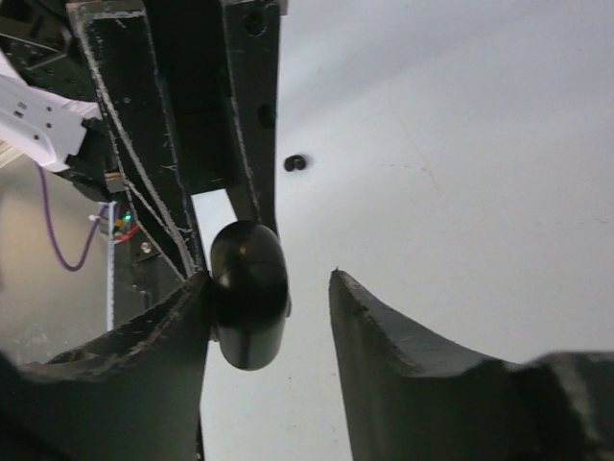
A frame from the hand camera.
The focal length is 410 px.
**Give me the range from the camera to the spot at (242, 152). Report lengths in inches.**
6.1

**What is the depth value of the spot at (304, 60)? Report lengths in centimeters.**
55.9

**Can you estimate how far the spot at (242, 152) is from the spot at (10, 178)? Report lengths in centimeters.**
82.7

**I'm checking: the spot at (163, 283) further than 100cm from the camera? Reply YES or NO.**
NO

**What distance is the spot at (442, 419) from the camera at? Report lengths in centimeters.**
5.6

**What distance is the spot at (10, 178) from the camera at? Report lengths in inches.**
29.9

